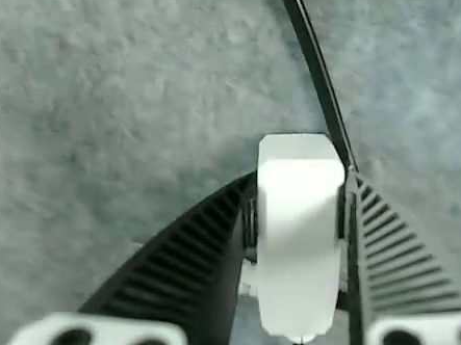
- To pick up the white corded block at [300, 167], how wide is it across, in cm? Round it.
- Looks like 2 centimeters.
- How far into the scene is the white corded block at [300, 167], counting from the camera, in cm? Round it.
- I'd estimate 11 centimeters.
